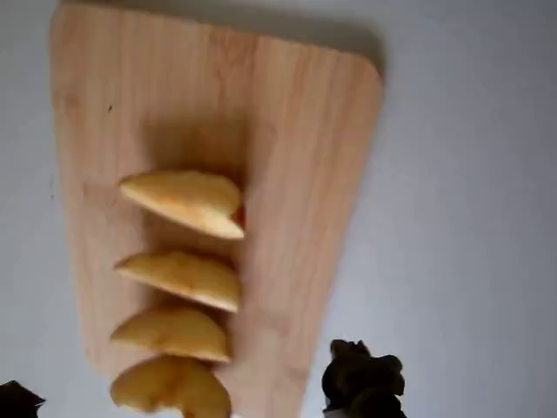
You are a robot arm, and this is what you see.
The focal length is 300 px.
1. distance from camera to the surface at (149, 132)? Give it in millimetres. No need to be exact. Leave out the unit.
187
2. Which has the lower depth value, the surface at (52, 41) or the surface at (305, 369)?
surface at (52, 41)
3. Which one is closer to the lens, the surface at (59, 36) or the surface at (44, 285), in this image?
surface at (59, 36)
